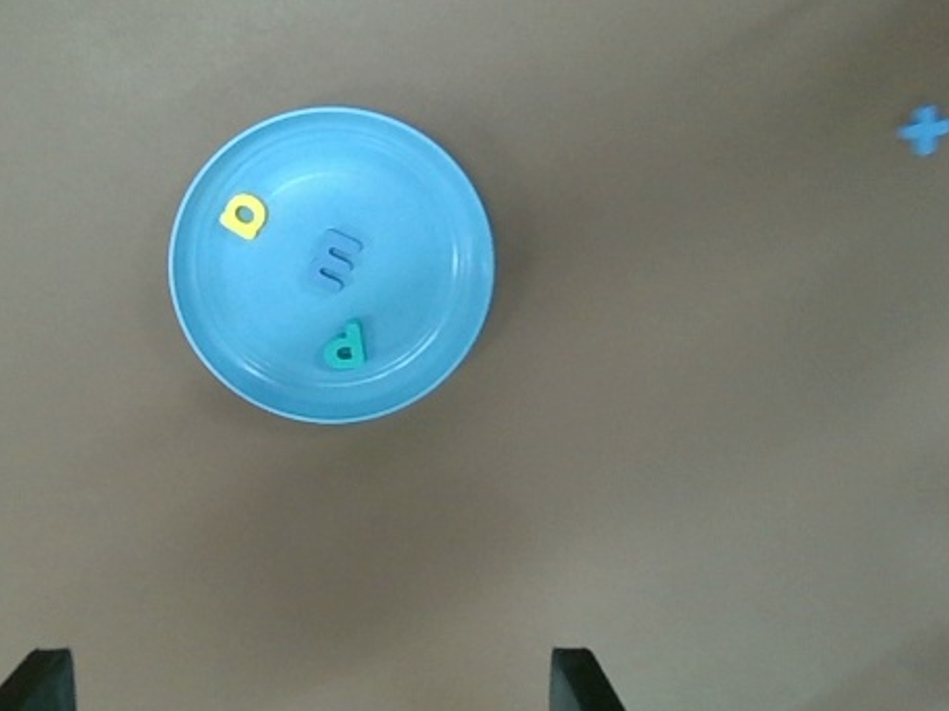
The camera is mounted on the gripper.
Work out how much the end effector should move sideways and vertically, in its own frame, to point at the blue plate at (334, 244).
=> left by 0.011 meters; up by 0.106 meters
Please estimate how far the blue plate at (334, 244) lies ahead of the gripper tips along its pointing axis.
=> 0.348 meters
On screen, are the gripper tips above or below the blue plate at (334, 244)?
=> below
